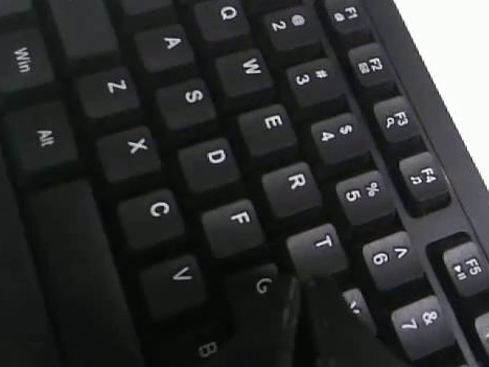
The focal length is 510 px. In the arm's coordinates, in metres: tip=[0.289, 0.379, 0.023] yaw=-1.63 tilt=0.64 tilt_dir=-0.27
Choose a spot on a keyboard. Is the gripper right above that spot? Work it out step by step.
Keyboard: at (188, 133)
Going straight down, the gripper lands at: (291, 338)
Error right in the picture ≈ -0.030 m
Error up in the picture ≈ 0.054 m
Picture right, in the arm's axes = (cos(yaw), sin(yaw)) = (cos(-1.63), sin(-1.63)) = (-0.059, -0.998)
Picture up, in the arm's axes = (-sin(yaw), cos(yaw)) = (0.998, -0.059)
Move = error right × picture right + error up × picture up = -0.030 × (-0.059, -0.998) + 0.054 × (0.998, -0.059) = (0.056, 0.027) m
New position = tip + move = (0.289, 0.379) + (0.056, 0.027) = (0.345, 0.406) m
Distance to move = √(0.056² + 0.027²) = 0.062 m
Lined up (within 0.02 m)? 0.062 ≥ 0.02, so no
